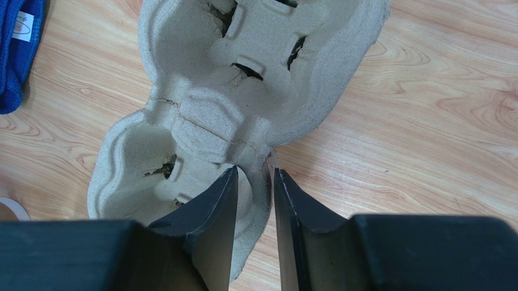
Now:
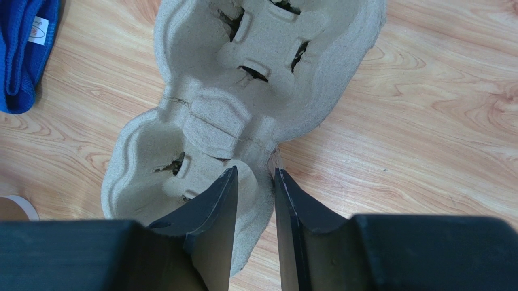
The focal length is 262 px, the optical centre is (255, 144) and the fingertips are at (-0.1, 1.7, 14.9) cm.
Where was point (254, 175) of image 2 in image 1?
[248, 180]
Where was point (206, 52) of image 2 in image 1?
[197, 48]
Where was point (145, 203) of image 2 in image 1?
[136, 208]
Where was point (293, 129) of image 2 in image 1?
[289, 132]
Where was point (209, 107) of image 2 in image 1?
[198, 109]
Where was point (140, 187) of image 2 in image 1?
[129, 192]
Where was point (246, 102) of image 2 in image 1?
[239, 102]
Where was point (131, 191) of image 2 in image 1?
[119, 197]
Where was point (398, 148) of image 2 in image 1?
[401, 148]
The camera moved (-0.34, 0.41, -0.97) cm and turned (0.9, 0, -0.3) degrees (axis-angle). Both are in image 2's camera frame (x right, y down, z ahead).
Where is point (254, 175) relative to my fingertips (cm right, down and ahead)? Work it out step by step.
In image 1: (248, 180)
Lens distortion: small
Without the rotation = (248, 180) rotated by (-0.9, 0, 0.3) degrees = (248, 184)
Parallax in y = 184 - 175 = 9 px, too small to triangulate
Depth: about 15.4 cm
Right of the camera = (x - centre x) * depth / focal length = (254 - 255) * 15.4 / 262 = -0.1 cm
Down from the camera = (y - centre y) * depth / focal length = (175 - 144) * 15.4 / 262 = 1.8 cm
From the fingertips = (right, down, depth) - fingertips = (-0.1, 1.8, 15.4) - (-0.1, 1.7, 14.9) = (0.0, 0.1, 0.5) cm
Between the fingers? yes
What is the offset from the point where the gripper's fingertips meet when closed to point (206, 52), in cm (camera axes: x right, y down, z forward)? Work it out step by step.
In image 1: (197, 48)
Lens distortion: small
Without the rotation = (197, 48) rotated by (-0.9, 0, 0.3) degrees = (198, 52)
Parallax in x = 198 - 206 = -8 px, too small to triangulate
Depth: about 16.8 cm
Right of the camera = (x - centre x) * depth / focal length = (206 - 255) * 16.8 / 262 = -3.1 cm
Down from the camera = (y - centre y) * depth / focal length = (52 - 144) * 16.8 / 262 = -5.9 cm
From the fingertips = (right, down, depth) - fingertips = (-3.1, -5.9, 16.8) - (-0.1, 1.7, 14.9) = (-3.0, -7.6, 1.9) cm
Between the fingers? no
